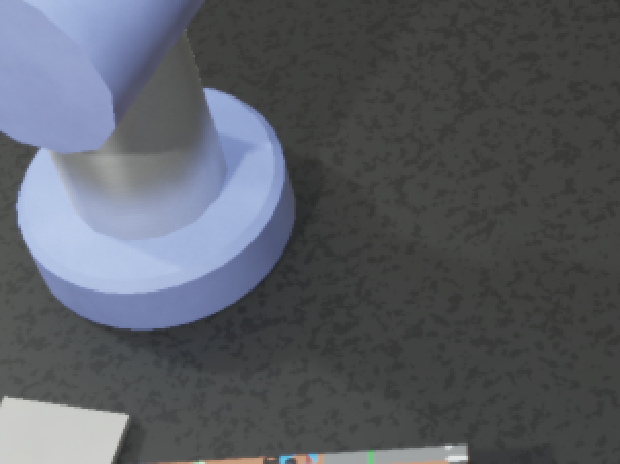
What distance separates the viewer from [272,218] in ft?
2.242

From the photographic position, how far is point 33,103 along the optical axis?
1.952 feet

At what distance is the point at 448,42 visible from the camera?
30.50 inches

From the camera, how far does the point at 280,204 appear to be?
689mm

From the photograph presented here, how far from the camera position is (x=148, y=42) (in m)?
0.580

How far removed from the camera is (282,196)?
69.2 cm

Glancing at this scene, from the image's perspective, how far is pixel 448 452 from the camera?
1.834 feet
